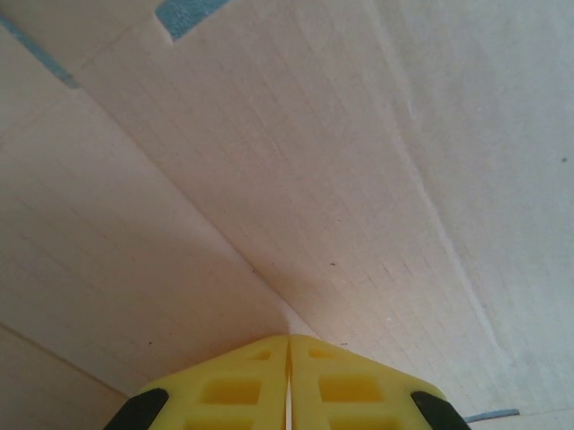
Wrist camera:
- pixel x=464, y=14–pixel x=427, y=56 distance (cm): 1.0
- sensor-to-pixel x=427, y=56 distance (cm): 7.1
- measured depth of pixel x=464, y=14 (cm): 6.9
